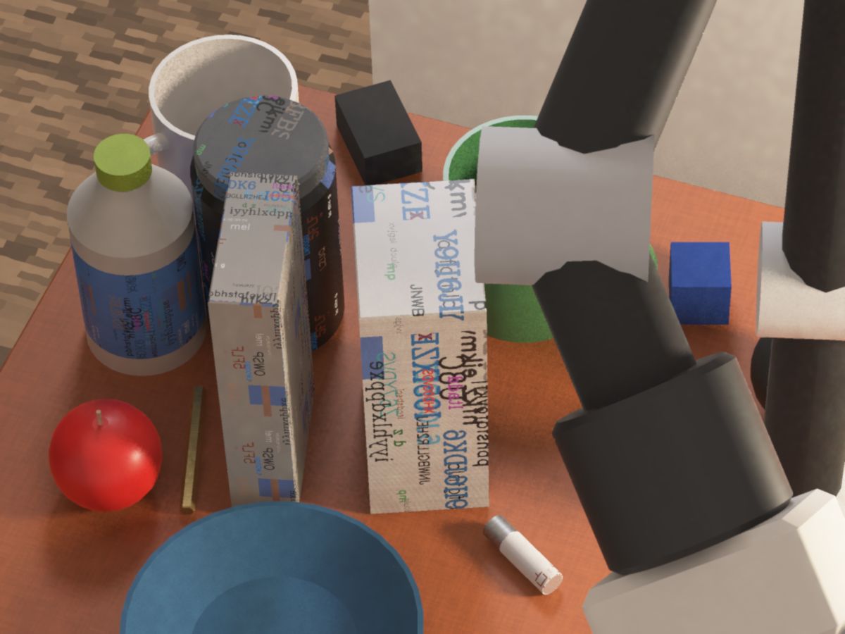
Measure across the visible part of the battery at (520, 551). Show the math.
Real size ~ 5.2 cm
Endpoints: (489, 520), (556, 588)
Size in pixels = sqrt((556 - 489)**2 + (588 - 520)**2) = 95 px
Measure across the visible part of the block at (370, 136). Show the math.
Real size ~ 4.1 cm
Endpoints: (347, 148), (409, 118)
Size in pixels = sqrt((409 - 347)**2 + (148 - 118)**2) = 69 px
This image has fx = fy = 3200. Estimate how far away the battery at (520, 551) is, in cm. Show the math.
Distance from the camera = focal length * real size / size in pixels = 3200 * 5.2 / 95 = 175.2 cm
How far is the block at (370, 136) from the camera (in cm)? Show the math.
Distance from the camera = focal length * real size / size in pixels = 3200 * 4.1 / 69 = 190.1 cm
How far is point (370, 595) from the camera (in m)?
1.682
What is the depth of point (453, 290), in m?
1.611
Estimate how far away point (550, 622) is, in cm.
168.2
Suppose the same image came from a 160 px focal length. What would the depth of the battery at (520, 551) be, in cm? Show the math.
Distance from the camera = focal length * real size / size in pixels = 160 * 5.2 / 95 = 8.8 cm
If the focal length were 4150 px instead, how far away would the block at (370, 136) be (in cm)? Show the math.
Distance from the camera = focal length * real size / size in pixels = 4150 * 4.1 / 69 = 246.6 cm
